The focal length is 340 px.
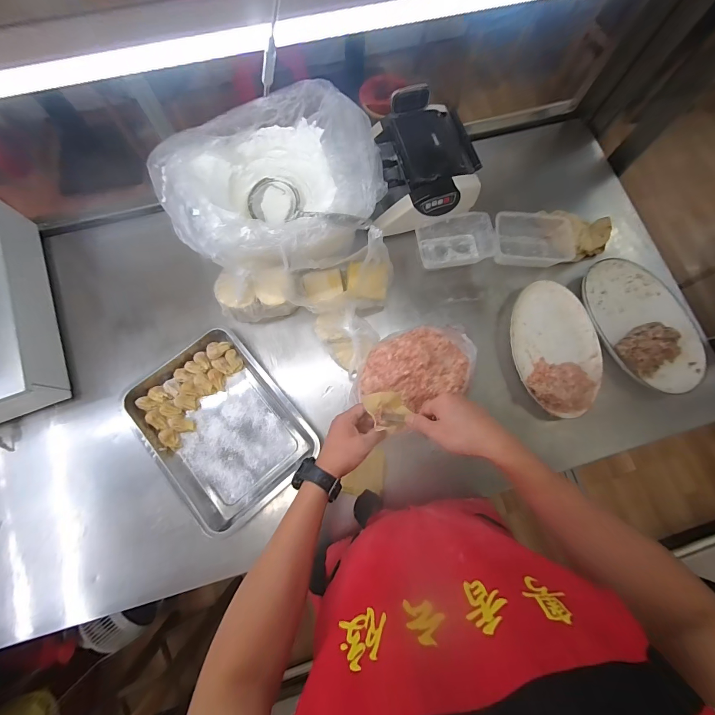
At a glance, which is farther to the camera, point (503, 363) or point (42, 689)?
point (42, 689)

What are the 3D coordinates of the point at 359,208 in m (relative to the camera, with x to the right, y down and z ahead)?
(0.004, -0.264, 0.596)

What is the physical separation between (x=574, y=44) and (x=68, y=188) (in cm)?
246.8

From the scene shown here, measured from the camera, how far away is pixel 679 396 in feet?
2.312

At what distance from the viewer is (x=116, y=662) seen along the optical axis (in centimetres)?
103.3

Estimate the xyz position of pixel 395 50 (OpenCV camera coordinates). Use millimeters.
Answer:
(176, -1424, 1555)

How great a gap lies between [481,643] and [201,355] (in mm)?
631

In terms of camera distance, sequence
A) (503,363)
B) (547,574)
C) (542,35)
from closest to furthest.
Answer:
(547,574) < (503,363) < (542,35)

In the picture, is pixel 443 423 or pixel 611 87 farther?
pixel 611 87

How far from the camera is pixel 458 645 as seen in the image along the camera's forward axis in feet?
0.861

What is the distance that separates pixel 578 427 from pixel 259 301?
2.275 feet

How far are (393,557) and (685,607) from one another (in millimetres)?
253

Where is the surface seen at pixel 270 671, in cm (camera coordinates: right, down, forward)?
(-8.5, 30.8, 32.9)

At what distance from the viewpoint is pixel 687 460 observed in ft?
4.939

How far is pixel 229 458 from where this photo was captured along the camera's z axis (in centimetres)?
66.0

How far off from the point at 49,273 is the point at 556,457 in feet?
3.709

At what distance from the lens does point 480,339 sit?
74.3cm

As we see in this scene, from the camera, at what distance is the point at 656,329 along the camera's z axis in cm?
68.6

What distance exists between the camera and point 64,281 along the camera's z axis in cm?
75.2

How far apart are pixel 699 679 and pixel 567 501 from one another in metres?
0.146

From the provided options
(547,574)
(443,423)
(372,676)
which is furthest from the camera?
(443,423)

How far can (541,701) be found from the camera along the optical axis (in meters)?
0.220

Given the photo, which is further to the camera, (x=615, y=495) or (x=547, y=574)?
(x=615, y=495)
